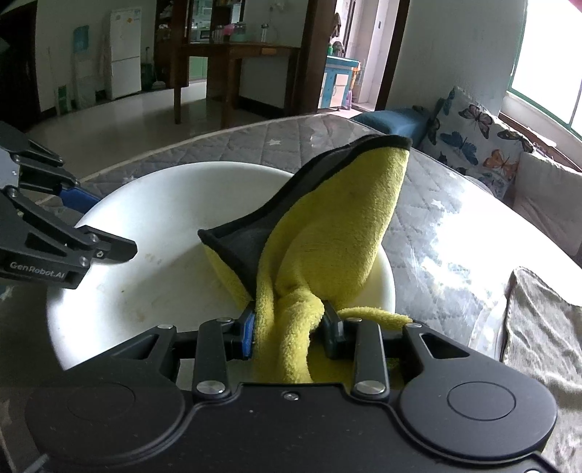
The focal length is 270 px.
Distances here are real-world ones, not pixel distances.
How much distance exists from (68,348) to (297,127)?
1.542 ft

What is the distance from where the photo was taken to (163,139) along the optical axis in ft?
6.331

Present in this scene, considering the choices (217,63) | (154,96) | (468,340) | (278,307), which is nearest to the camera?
(278,307)

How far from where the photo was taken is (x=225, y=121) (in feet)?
5.993

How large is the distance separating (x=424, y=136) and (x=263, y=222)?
157.3 cm

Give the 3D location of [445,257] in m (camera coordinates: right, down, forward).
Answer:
(0.160, 0.016, 0.249)

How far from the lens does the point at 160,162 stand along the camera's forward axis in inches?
12.47

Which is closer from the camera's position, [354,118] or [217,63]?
[354,118]

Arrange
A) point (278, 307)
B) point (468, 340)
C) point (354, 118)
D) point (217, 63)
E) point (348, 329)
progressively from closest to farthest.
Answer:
point (348, 329) → point (278, 307) → point (468, 340) → point (354, 118) → point (217, 63)

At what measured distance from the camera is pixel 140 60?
278.6cm

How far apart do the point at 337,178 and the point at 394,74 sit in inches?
75.21

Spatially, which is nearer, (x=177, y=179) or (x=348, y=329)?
(x=348, y=329)

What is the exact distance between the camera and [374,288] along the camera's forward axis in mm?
144

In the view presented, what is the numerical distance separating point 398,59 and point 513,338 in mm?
1930

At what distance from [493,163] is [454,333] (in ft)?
4.818

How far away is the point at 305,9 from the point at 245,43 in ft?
1.971

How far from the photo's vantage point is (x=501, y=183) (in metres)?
1.160

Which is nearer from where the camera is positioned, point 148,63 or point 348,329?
point 348,329

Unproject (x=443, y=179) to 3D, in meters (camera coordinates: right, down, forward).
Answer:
(0.260, -0.106, 0.404)

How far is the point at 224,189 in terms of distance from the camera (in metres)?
0.235

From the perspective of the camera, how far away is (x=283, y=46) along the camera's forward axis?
1783 millimetres

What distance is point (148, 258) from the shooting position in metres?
0.191

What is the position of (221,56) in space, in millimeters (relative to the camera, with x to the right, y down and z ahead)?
(-485, -1290, 1531)
